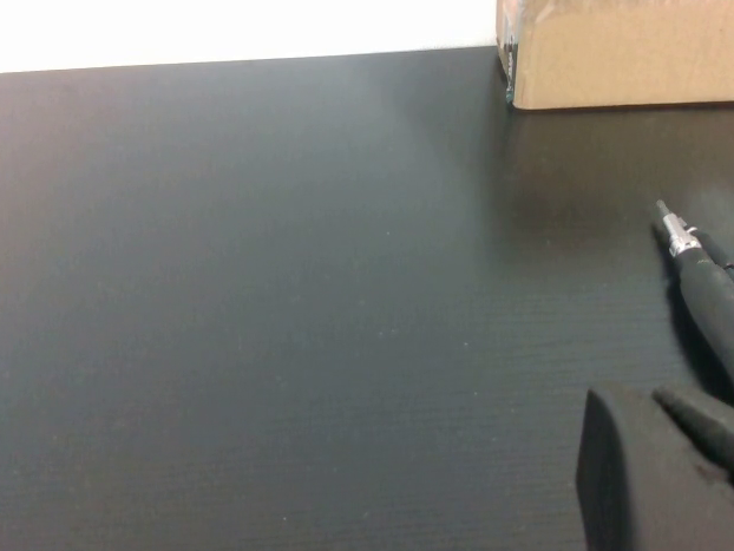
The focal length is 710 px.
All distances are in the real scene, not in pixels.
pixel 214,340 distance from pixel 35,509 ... 10.4 centimeters
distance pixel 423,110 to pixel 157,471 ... 31.9 centimeters
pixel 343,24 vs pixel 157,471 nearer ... pixel 157,471
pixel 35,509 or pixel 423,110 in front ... pixel 35,509
